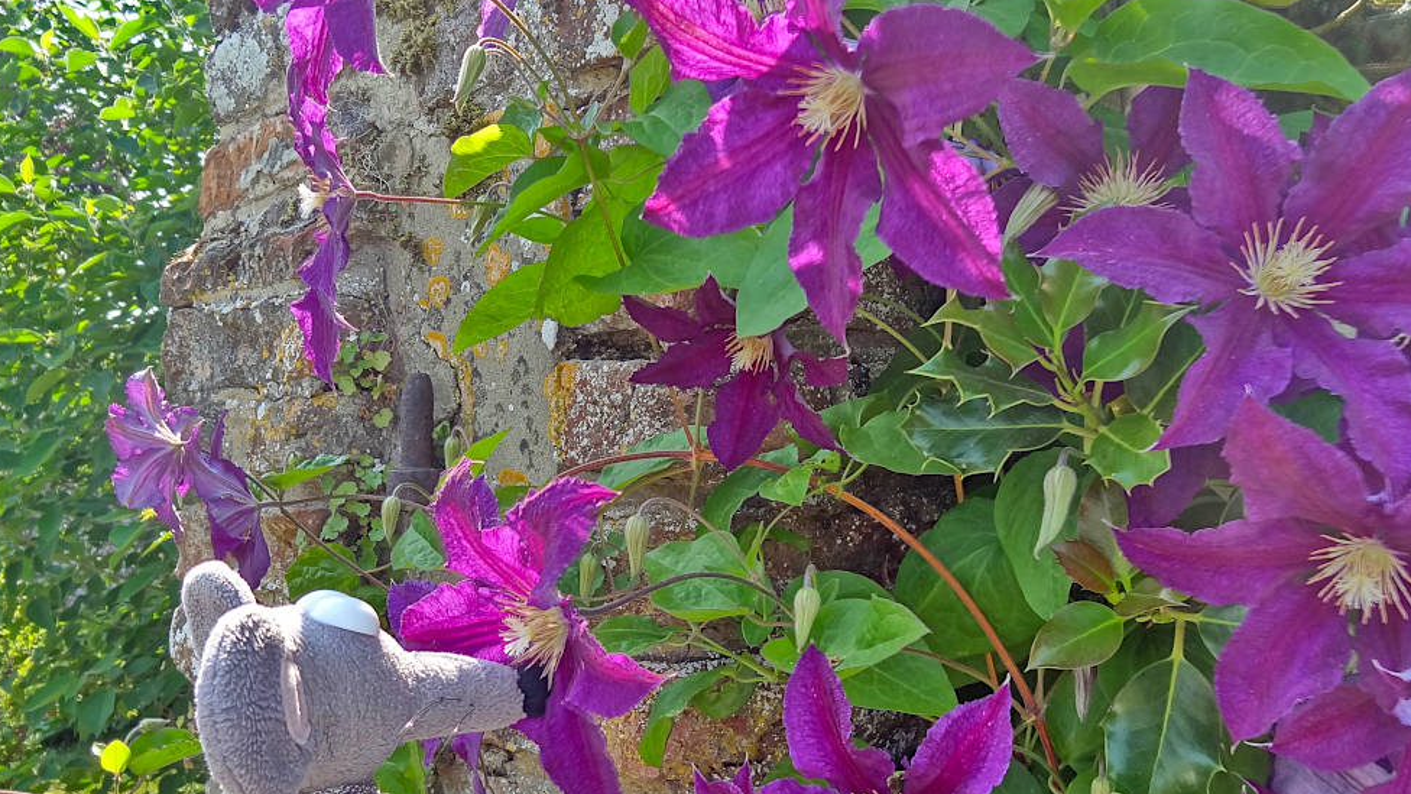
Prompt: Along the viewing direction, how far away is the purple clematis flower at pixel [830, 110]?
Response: 36.5 centimeters

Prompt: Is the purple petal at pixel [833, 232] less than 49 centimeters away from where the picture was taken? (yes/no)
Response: yes

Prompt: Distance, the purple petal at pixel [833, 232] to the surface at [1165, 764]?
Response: 20.6 centimeters

